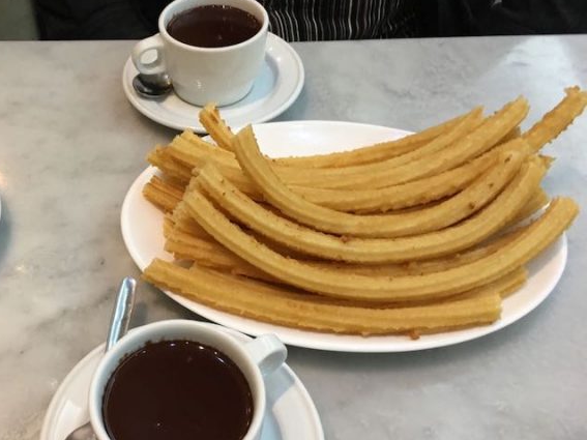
The hot chocolate in cup near (x=182, y=411) is how far from the camera? Tell me briefly.
Close to 56.4 cm.

Which one is more distant from the lens: the spot at pixel (x=334, y=142) or the thick chocolate drink near (x=177, y=405)? Answer in a sentence.
I think the spot at pixel (x=334, y=142).

how far away is the metal spoon near (x=83, y=439) from the camera in this shot
Tell me briefly.
Looks like 59.5 cm.

